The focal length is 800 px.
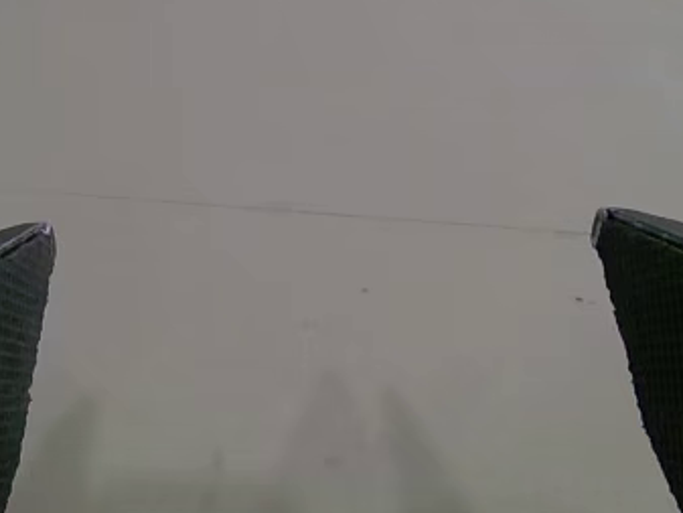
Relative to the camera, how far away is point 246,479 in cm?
18.3

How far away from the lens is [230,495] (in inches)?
7.06

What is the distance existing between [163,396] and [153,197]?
89mm

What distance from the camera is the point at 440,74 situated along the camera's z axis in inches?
13.68

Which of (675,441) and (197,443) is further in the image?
(197,443)

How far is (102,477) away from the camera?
0.592ft

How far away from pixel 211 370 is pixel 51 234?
11.2 cm

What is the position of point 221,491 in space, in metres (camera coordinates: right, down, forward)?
(-0.027, 0.052, 0.180)

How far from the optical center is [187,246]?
0.812 ft

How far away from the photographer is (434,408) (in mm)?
200

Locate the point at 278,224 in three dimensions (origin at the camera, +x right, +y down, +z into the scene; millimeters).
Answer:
(-20, -11, 257)

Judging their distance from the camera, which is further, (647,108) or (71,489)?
(647,108)

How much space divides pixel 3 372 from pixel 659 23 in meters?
0.386

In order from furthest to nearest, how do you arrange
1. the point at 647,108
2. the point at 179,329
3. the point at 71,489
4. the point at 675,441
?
the point at 647,108 > the point at 179,329 > the point at 71,489 > the point at 675,441

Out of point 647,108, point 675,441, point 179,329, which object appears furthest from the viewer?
point 647,108

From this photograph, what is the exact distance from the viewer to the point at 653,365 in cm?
9.5

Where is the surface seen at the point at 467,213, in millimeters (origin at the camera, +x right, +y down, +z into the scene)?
(41, -14, 265)

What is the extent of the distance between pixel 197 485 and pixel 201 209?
10.6 cm

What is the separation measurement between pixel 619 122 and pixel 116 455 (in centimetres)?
22.6

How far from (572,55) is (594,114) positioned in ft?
0.180

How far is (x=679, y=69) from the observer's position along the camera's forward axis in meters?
0.354

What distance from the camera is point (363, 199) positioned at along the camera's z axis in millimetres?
270

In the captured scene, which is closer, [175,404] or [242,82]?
[175,404]
